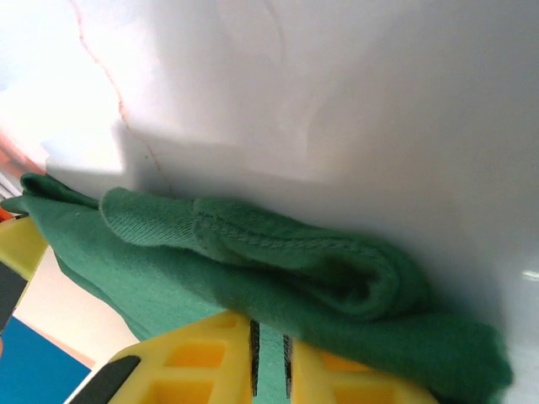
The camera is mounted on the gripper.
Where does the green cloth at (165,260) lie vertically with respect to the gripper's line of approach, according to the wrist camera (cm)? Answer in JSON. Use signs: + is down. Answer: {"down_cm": -0.8}
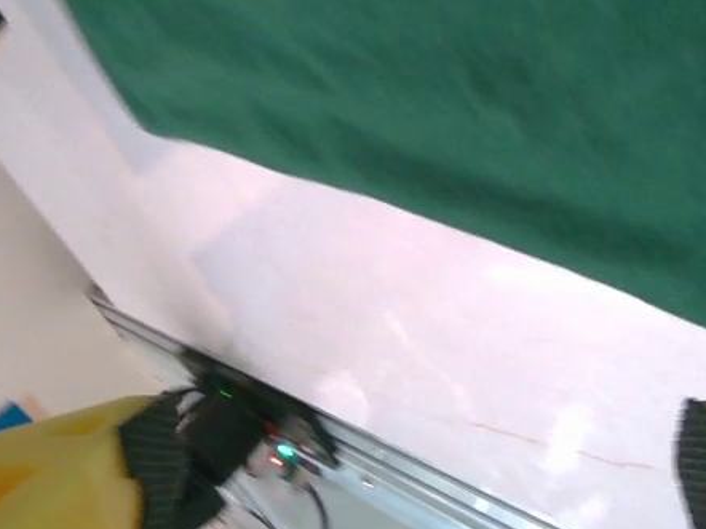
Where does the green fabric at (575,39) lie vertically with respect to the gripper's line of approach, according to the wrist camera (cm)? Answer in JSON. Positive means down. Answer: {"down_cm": -4.4}
